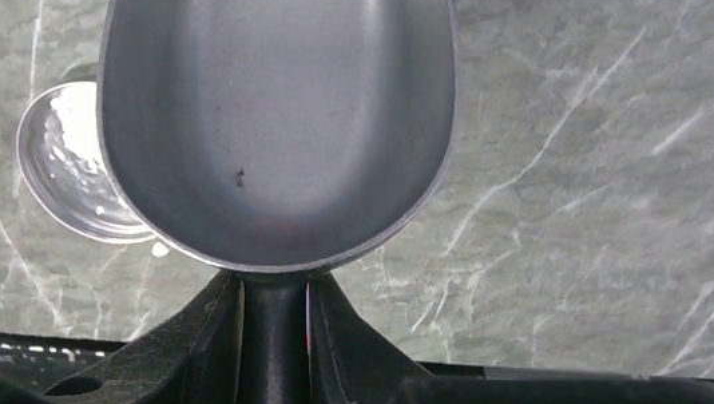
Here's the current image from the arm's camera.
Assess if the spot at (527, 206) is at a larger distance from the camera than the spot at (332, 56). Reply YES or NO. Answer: YES
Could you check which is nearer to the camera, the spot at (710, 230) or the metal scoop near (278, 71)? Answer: metal scoop near (278, 71)
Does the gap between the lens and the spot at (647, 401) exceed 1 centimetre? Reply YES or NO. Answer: YES
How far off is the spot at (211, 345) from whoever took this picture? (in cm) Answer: 8.8
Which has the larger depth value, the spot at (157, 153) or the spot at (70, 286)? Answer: spot at (70, 286)
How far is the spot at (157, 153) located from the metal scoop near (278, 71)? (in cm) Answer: 4.0
